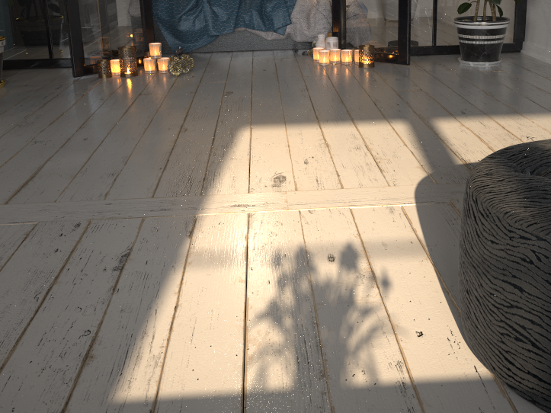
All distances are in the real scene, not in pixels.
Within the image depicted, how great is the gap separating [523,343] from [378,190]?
43.9 inches

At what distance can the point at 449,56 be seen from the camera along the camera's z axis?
467cm

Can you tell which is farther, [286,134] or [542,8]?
[542,8]

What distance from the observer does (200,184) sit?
7.68 ft

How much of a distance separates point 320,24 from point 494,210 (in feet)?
13.2

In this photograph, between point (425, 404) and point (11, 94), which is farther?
point (11, 94)

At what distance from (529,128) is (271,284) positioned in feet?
5.60

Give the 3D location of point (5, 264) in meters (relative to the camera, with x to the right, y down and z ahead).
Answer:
(-0.70, 0.15, 1.82)

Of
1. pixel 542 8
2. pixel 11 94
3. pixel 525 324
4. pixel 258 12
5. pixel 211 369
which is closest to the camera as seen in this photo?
pixel 525 324

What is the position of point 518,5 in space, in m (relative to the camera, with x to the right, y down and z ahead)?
(1.74, -1.43, 4.62)

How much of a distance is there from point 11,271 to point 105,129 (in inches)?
55.0

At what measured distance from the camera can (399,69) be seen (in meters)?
4.25

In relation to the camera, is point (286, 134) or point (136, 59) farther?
point (136, 59)

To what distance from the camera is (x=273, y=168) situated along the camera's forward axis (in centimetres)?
247

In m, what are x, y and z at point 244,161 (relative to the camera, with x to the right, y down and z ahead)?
(-0.12, -0.17, 2.56)

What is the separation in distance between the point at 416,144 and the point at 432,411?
1631mm

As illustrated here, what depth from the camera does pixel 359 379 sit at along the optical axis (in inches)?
51.1

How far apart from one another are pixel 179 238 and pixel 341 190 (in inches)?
23.1

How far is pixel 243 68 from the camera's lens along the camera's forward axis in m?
4.49

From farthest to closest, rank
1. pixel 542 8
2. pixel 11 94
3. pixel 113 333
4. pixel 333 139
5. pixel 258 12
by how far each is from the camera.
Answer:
pixel 258 12, pixel 542 8, pixel 11 94, pixel 333 139, pixel 113 333

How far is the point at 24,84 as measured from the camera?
13.8 feet

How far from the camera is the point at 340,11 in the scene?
180 inches

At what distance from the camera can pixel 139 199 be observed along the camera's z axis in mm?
2226
